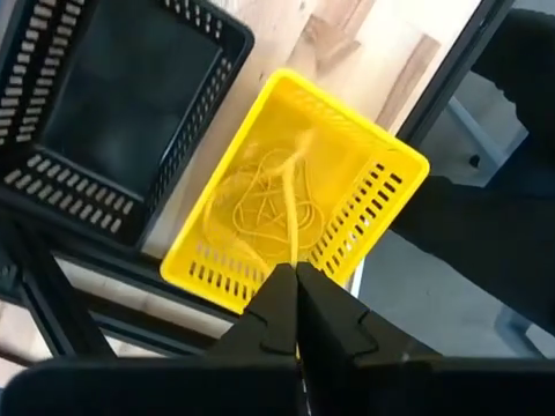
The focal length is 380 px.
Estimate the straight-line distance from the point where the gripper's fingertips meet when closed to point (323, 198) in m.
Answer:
0.187

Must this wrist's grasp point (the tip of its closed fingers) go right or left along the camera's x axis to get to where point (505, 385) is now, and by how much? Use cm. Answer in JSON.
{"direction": "right", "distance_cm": 1.6}

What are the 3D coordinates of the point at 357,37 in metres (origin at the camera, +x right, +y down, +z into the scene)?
(0.054, -0.115, 0.255)

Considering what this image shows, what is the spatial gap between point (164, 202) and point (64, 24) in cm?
12.2

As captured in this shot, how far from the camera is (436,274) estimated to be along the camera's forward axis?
1.329 metres

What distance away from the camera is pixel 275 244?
1.001 feet

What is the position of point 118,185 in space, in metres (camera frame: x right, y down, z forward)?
(-0.119, -0.017, 0.274)

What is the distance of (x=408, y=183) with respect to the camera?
0.239 meters

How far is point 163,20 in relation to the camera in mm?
236

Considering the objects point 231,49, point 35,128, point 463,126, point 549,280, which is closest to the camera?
point 231,49

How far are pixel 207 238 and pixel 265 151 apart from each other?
8.2 centimetres

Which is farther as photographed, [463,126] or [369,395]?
[463,126]

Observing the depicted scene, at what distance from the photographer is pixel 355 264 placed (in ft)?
0.826

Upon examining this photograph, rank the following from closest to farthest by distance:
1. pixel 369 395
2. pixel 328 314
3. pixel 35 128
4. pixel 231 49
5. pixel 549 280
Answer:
pixel 369 395, pixel 328 314, pixel 231 49, pixel 35 128, pixel 549 280

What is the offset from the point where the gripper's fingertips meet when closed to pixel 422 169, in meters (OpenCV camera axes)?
(0.083, -0.044, 0.123)

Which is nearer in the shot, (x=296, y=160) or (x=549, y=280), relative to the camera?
(x=296, y=160)

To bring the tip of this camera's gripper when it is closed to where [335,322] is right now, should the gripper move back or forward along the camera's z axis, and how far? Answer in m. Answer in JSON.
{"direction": "back", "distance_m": 0.039}

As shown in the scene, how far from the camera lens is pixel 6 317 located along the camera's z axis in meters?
0.310

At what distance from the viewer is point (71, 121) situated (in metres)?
0.253

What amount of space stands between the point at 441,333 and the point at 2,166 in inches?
60.57

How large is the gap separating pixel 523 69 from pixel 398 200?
1.825 feet

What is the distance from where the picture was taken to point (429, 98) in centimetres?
27.7

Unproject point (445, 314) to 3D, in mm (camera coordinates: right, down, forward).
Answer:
(622, 397, 1407)

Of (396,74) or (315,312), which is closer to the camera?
(315,312)

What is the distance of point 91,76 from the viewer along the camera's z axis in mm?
244

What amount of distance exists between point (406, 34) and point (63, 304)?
28.1 centimetres

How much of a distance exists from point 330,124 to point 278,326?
215 mm
